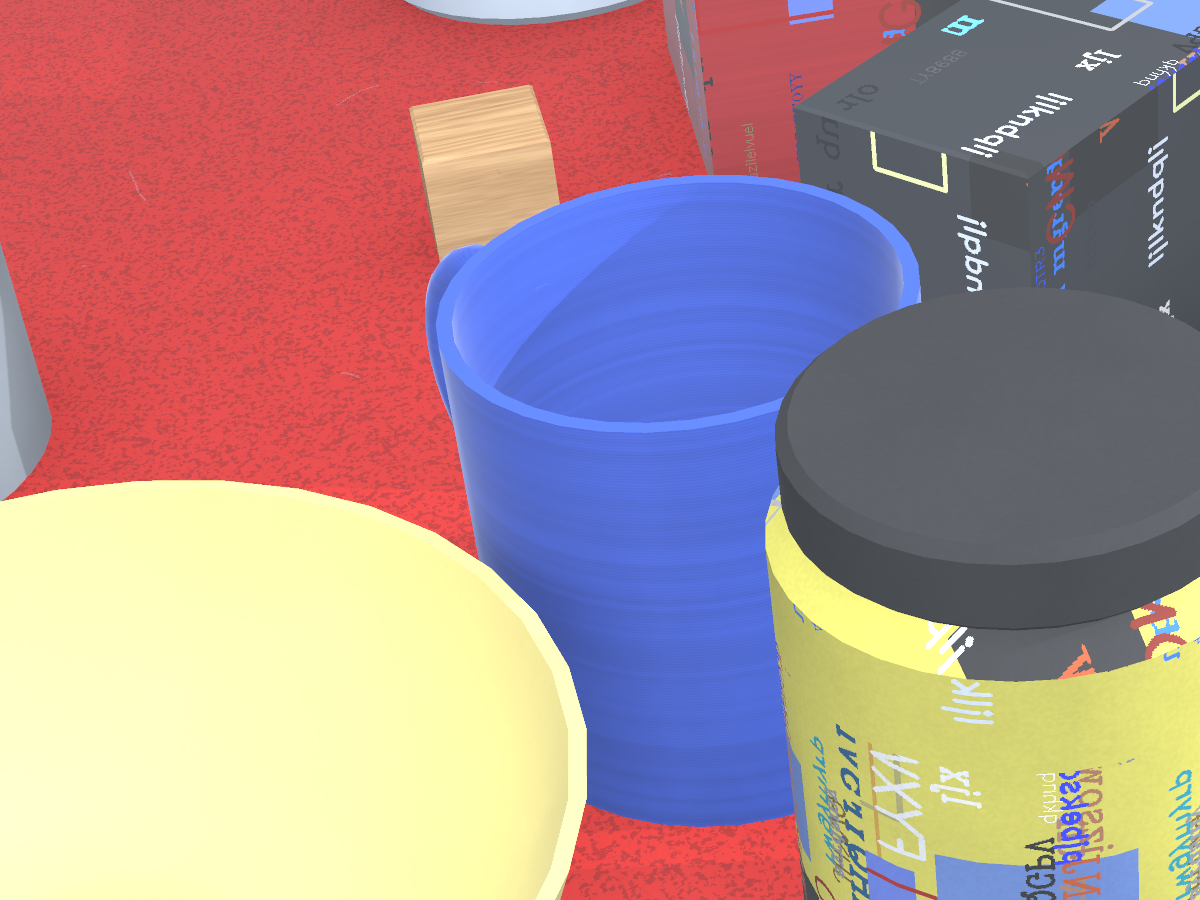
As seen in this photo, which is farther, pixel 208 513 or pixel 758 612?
pixel 208 513

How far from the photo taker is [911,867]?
0.385m

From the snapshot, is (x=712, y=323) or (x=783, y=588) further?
(x=712, y=323)

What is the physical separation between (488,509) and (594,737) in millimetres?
49

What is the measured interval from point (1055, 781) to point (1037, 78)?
23.6 cm

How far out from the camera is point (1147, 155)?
56.1 centimetres

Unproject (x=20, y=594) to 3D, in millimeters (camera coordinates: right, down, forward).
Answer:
(-115, 29, 513)

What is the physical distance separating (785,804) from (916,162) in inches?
5.70

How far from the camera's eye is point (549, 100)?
29.60 inches

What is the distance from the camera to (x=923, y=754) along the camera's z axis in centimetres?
37.0

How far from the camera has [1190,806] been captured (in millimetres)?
377

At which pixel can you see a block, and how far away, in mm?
(483, 165), 661 mm

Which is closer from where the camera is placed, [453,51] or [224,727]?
[224,727]

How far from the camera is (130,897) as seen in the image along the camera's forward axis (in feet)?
1.608

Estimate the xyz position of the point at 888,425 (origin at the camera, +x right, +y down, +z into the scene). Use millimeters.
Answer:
(42, -4, 376)

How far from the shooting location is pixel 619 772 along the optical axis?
0.491m

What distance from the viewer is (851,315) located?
1.673 ft

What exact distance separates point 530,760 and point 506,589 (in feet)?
0.108
